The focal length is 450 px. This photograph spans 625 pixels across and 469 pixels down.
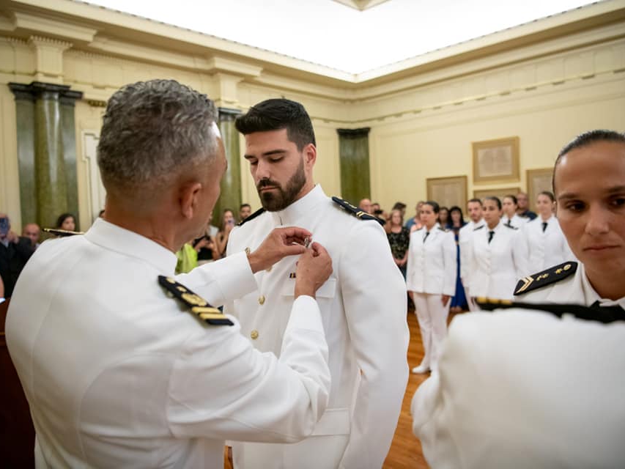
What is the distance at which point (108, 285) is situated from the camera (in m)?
0.89

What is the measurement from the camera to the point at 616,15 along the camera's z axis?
23.2 feet

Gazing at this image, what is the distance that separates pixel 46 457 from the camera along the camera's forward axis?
3.25 ft

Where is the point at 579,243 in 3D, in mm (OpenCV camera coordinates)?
(680, 23, 1157)

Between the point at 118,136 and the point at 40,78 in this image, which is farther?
the point at 40,78

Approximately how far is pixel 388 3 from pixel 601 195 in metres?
8.44

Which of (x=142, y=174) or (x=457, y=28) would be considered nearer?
(x=142, y=174)

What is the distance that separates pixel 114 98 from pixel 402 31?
923 centimetres

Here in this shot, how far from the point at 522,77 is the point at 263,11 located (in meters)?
4.92

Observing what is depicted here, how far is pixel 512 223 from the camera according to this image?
6.26 metres

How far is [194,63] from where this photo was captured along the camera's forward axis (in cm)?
811

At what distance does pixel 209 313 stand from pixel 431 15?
29.6 ft

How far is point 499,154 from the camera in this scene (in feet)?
28.9

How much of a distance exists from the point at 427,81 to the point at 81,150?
6.81m

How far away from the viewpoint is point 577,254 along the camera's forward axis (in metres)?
1.19

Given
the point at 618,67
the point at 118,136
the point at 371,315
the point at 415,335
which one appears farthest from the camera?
the point at 618,67

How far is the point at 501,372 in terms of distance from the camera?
552mm

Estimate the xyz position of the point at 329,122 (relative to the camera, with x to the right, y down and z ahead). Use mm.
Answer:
(395, -2623, 10628)

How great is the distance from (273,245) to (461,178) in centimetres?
852

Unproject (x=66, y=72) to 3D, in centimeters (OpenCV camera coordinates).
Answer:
(-378, -248, 693)

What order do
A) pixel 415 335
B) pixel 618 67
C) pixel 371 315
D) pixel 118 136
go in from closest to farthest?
pixel 118 136
pixel 371 315
pixel 415 335
pixel 618 67

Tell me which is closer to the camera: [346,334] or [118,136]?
[118,136]

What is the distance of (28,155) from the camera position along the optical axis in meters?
6.67
